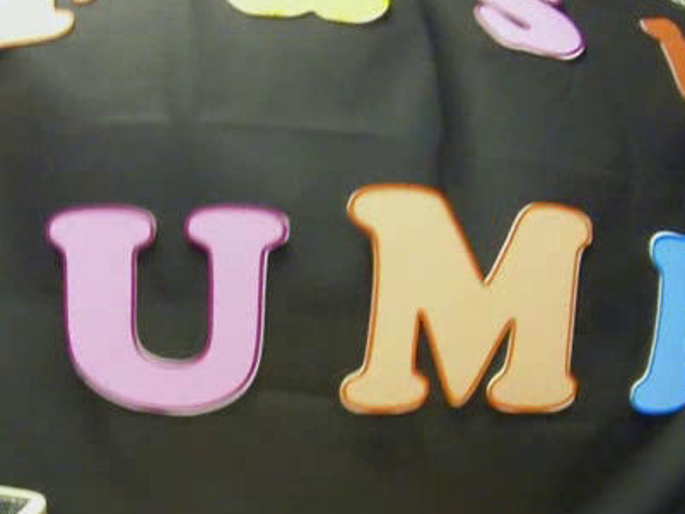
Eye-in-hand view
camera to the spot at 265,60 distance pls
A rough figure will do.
720mm
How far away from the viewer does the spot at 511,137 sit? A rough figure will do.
723mm
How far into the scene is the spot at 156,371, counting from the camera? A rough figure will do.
650mm
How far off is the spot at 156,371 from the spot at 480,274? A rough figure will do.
450mm
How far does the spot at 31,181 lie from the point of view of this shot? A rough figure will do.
656mm
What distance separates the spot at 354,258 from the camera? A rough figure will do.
705mm
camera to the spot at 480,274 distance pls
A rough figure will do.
711mm
